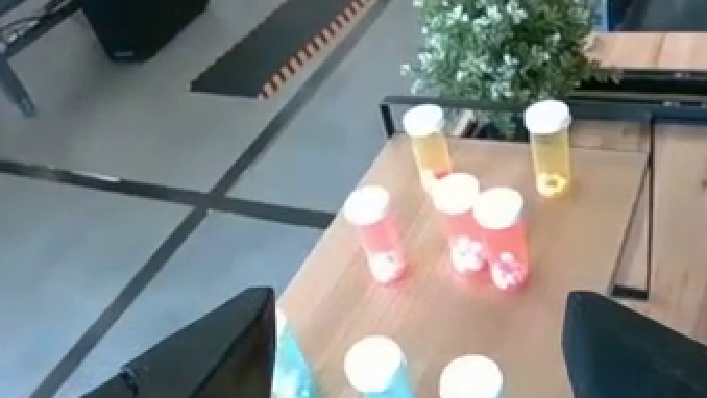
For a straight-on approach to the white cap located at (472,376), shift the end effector 33 millimetres to the right and 114 millimetres down.
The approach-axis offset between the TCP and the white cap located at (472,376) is 153 millimetres.
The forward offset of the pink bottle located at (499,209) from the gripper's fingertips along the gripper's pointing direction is 254 millimetres.
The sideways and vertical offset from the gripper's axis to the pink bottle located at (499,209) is 59 millimetres to the right and 74 millimetres down.
